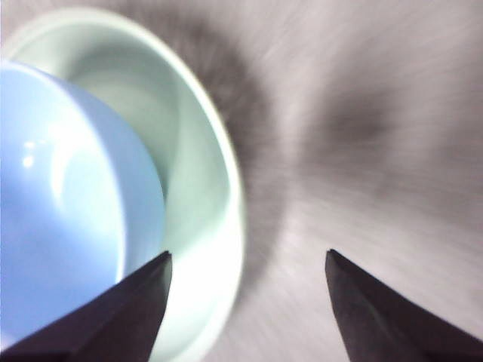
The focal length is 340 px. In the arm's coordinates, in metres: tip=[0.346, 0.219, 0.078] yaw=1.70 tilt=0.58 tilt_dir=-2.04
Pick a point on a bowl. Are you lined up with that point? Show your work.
Bowl: pixel (61, 204)
Going straight down, the gripper lands at: (293, 237)
Error right in the picture ≈ -0.137 m
Error up in the picture ≈ 0.009 m
Picture right, in the arm's axes = (cos(yaw), sin(yaw)) = (cos(1.70), sin(1.70)) = (-0.129, 0.992)
Picture up, in the arm's axes = (-sin(yaw), cos(yaw)) = (-0.992, -0.129)
Move = error right * picture right + error up * picture up = -0.137 * (-0.129, 0.992) + 0.009 * (-0.992, -0.129) = (0.009, -0.137) m
Goal = tip + move = (0.346, 0.219) + (0.009, -0.137) = (0.355, 0.082) m
Distance to move = sqrt(0.009^2 + (-0.137)^2) = 0.137 m
Lined up (within 0.02 m)? 0.137 >= 0.02, so no
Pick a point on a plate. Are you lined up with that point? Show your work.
Plate: pixel (204, 189)
Going straight down, the gripper lands at: (293, 237)
Error right in the picture ≈ -0.043 m
Error up in the picture ≈ 0.022 m
Picture right, in the arm's axes = (cos(yaw), sin(yaw)) = (cos(1.70), sin(1.70)) = (-0.129, 0.992)
Picture up, in the arm's axes = (-sin(yaw), cos(yaw)) = (-0.992, -0.129)
Move = error right * picture right + error up * picture up = -0.043 * (-0.129, 0.992) + 0.022 * (-0.992, -0.129) = (-0.016, -0.045) m
Goal = tip + move = (0.346, 0.219) + (-0.016, -0.045) = (0.330, 0.174) m
Distance to move = sqrt((-0.016)^2 + (-0.045)^2) = 0.048 m
Lined up (within 0.02 m)? 0.048 >= 0.02, so no
